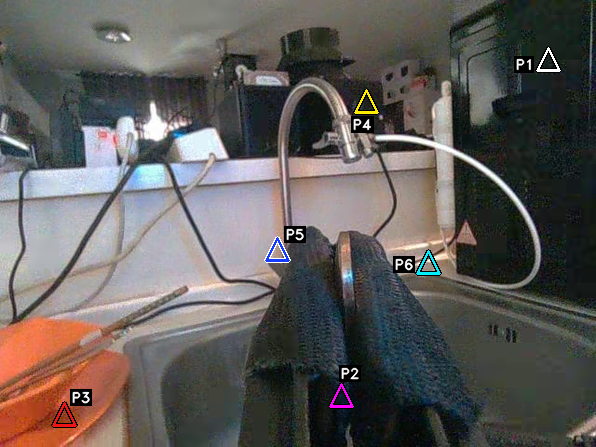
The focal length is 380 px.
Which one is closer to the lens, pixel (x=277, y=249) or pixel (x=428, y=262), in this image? pixel (x=277, y=249)
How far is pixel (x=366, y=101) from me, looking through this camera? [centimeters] about 76.6 centimeters
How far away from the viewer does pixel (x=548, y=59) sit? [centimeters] about 49.4 centimeters
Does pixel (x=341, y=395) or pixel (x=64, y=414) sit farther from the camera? pixel (x=64, y=414)
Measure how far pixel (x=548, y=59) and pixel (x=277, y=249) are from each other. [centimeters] about 47.9 centimeters
